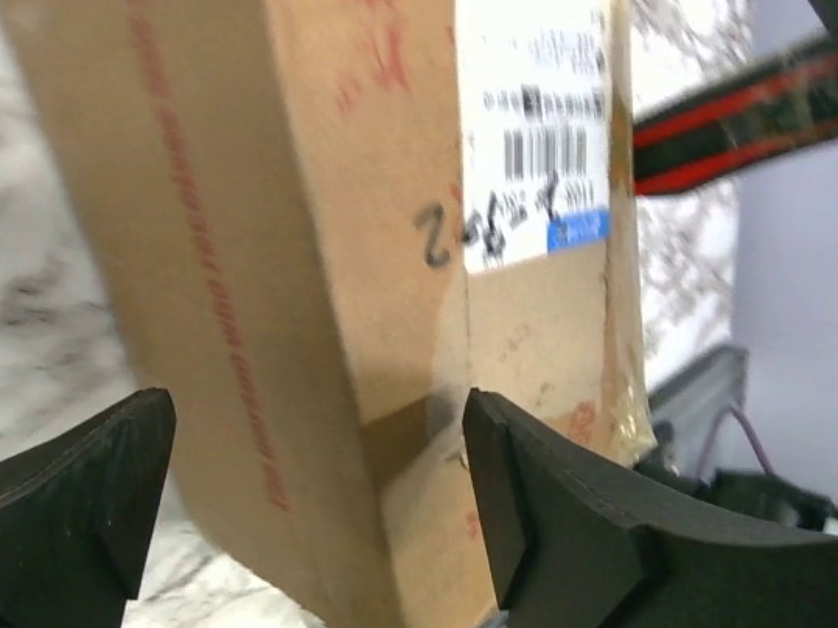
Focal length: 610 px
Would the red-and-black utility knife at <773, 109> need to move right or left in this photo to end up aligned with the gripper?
left
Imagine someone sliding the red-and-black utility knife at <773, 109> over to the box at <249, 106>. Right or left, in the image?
left
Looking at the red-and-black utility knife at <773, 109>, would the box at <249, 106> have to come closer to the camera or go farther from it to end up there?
farther
